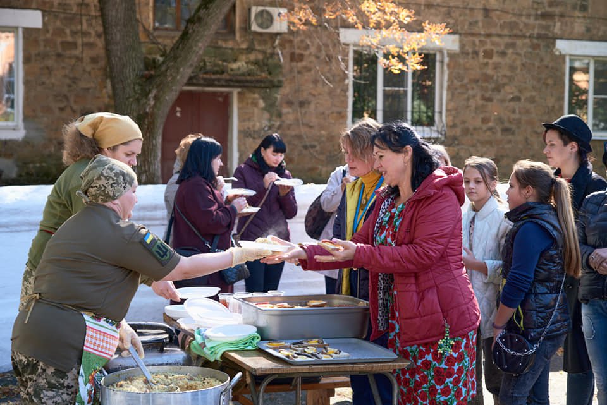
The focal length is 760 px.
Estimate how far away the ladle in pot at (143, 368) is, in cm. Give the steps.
Endpoints: (129, 346), (153, 386)
True span ≈ 19.0 cm
Span in pixels = √((153 - 129)² + (386 - 346)²) = 47 px
Distance from the camera = focal length · true span / span in pixels = 760 · 19.0 / 47 = 307.2 cm
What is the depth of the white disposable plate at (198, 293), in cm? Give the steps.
Endpoints: (177, 292), (220, 290)
True span ≈ 24.6 cm
Span in pixels = √((220 - 177)² + (292 - 290)²) = 43 px
Distance from the camera = focal length · true span / span in pixels = 760 · 24.6 / 43 = 434.8 cm
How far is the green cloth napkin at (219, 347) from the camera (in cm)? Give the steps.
Endpoints: (190, 343), (256, 348)
True span ≈ 30.6 cm
Span in pixels = √((256 - 190)² + (348 - 343)²) = 66 px
Distance from the camera = focal length · true span / span in pixels = 760 · 30.6 / 66 = 352.4 cm
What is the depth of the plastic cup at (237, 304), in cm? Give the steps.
Endpoints: (245, 291), (232, 312)
True span ≈ 13.0 cm
Span in pixels = √((245 - 232)² + (312 - 291)²) = 25 px
Distance from the camera = focal length · true span / span in pixels = 760 · 13.0 / 25 = 395.2 cm
